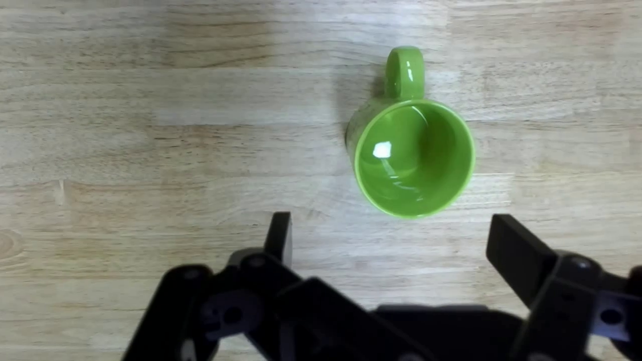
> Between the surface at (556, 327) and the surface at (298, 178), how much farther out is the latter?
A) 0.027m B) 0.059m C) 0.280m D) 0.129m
C
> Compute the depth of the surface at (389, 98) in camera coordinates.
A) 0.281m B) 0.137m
A
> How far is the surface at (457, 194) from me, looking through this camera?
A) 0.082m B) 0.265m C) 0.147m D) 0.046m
B
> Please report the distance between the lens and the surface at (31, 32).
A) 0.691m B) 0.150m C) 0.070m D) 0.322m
D
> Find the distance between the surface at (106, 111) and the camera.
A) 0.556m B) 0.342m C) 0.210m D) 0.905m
B
